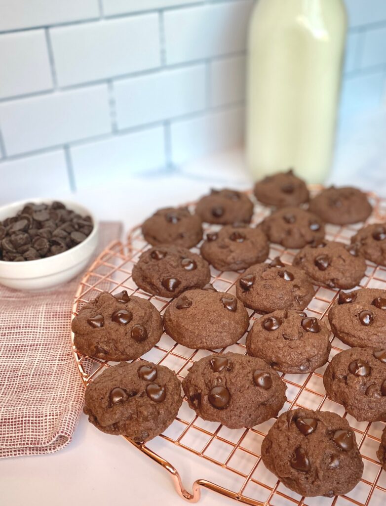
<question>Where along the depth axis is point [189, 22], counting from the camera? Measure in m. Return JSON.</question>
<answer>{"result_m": 0.669}</answer>
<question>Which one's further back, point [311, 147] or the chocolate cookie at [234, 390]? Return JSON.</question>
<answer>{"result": "point [311, 147]"}</answer>
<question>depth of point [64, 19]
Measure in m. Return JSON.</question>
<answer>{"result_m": 0.612}</answer>
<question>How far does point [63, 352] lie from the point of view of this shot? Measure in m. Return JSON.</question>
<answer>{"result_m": 0.516}</answer>
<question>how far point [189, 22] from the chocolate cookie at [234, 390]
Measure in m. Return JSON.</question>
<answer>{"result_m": 0.349}</answer>
